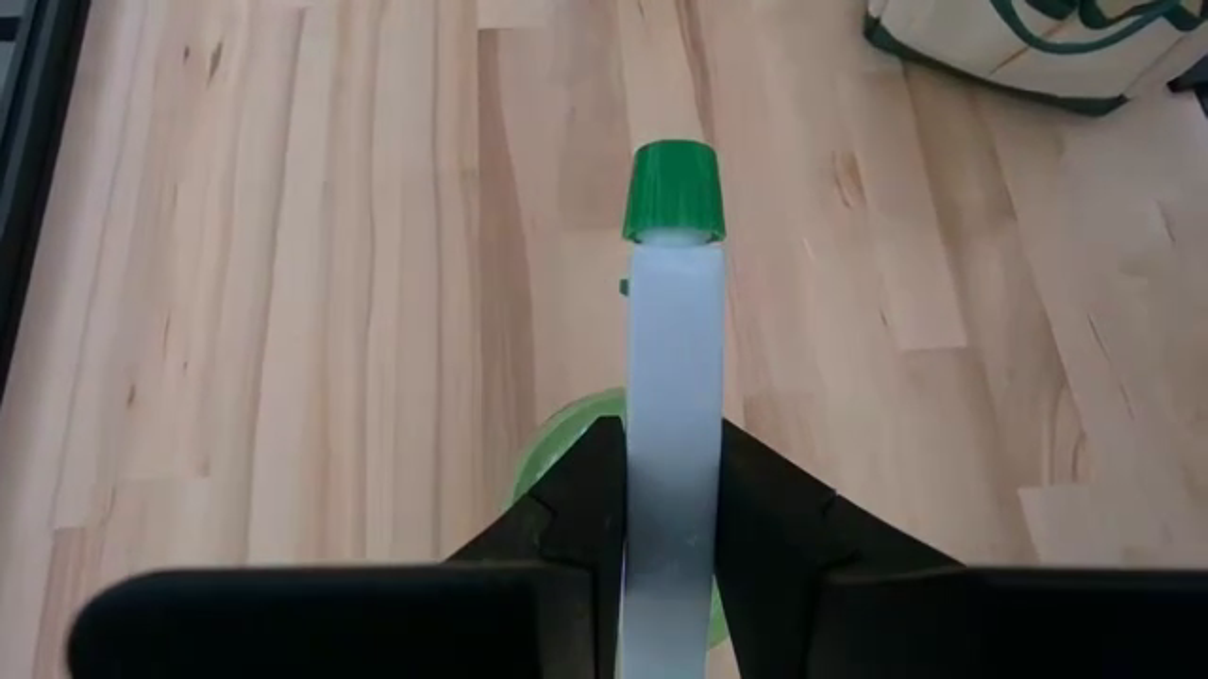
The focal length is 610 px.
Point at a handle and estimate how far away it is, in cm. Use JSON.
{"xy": [1022, 29], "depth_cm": 29.8}
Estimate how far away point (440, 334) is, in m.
0.33
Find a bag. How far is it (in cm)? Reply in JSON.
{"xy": [1142, 40], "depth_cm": 31.8}
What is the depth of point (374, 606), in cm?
3.5
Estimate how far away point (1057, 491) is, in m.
0.32
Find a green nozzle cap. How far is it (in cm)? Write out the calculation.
Position in the image: (672, 185)
Edges: (629, 190), (720, 190)
Apparent size = 720 - 629 = 91 px
Actual size ~ 1.3 cm
Depth = focal length * actual size / apparent size = 610 * 1.3 / 91 = 8.7 cm
